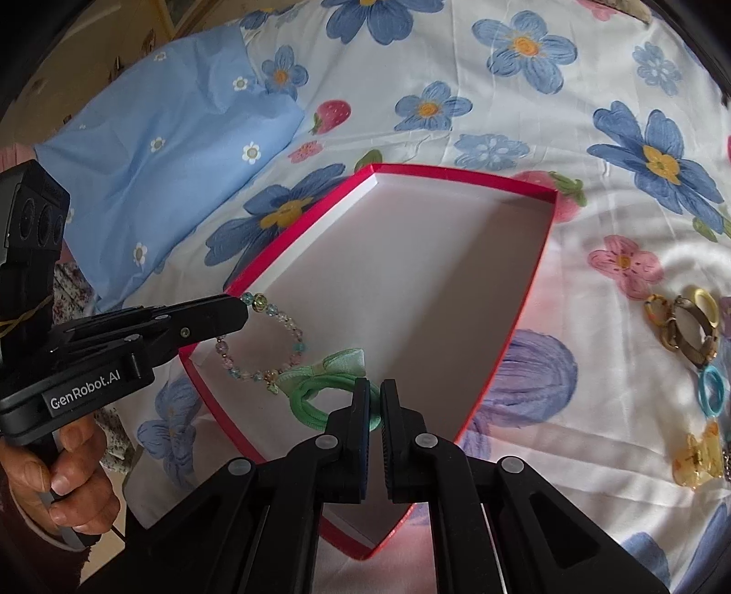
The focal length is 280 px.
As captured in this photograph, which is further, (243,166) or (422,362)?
(243,166)

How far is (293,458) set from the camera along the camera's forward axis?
2.81 inches

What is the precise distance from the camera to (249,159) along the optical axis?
505mm

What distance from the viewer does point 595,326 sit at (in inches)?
5.80

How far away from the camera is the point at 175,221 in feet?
1.432

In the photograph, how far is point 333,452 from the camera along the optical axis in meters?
0.074

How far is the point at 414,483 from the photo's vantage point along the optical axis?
6.7cm

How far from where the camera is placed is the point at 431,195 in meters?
0.268

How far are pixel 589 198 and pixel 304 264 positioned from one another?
322 mm

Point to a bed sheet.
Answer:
(411, 59)

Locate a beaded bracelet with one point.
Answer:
(270, 338)

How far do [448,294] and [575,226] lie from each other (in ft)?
0.562

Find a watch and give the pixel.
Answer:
(690,332)

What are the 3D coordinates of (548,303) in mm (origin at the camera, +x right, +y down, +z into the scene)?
(123, -7, 167)

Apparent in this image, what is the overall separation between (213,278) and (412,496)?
361mm

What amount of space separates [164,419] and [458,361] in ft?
0.914

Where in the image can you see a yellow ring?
[705,304]

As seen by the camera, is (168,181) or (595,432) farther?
(168,181)

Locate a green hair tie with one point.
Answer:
[319,387]

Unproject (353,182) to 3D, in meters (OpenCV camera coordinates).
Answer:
(-0.019, -0.147, 0.292)

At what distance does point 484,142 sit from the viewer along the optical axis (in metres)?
0.346

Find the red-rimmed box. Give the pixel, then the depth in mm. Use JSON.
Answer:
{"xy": [457, 297], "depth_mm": 188}

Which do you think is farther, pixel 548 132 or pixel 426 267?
pixel 548 132
